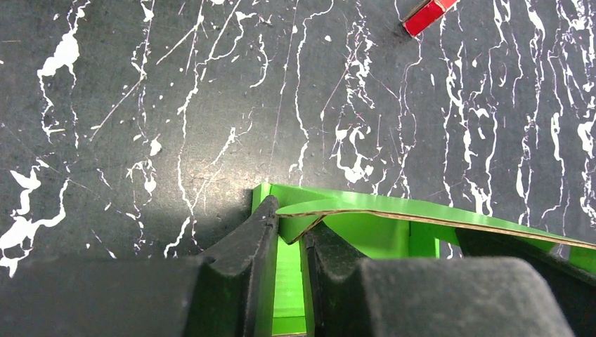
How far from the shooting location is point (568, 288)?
12.9 centimetres

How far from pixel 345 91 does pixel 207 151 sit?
0.365ft

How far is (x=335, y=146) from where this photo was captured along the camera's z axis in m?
0.219

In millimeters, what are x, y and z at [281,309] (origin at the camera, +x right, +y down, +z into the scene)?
(-7, 87, 191)

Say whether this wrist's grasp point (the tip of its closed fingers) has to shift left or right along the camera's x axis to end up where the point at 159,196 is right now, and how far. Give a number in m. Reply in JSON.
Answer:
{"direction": "left", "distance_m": 0.073}

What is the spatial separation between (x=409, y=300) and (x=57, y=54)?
0.682 feet

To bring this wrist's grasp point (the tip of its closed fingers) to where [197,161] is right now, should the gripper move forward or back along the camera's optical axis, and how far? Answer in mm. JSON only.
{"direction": "forward", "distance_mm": 34}

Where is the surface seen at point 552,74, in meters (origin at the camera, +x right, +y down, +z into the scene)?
(0.284, -0.105, 0.327)

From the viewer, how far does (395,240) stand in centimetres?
20.9

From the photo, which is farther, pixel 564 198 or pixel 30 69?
pixel 564 198

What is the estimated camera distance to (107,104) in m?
0.169

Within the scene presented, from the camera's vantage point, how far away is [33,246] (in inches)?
5.88

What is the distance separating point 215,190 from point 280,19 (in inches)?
5.11

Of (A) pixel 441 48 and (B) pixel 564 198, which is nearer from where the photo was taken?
(A) pixel 441 48

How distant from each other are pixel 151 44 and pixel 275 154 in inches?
3.96

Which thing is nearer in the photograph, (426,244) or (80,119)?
(80,119)

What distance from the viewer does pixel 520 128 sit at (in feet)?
0.971

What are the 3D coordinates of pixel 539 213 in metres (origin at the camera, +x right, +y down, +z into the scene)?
(0.238, 0.041, 0.289)

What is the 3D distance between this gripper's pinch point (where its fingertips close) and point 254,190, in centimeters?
4.8

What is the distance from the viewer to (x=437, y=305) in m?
0.031

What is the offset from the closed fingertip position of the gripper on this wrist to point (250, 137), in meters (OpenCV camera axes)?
(-0.025, -0.040, 0.047)

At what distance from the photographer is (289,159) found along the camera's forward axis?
0.205 m

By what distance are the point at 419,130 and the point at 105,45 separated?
228 mm

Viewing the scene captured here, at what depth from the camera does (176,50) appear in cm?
18.7

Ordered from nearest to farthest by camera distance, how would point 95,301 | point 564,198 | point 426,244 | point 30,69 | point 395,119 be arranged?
1. point 95,301
2. point 30,69
3. point 426,244
4. point 395,119
5. point 564,198

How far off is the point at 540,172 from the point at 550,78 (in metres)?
0.109

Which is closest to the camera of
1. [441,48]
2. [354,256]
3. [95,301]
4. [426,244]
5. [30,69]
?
[95,301]
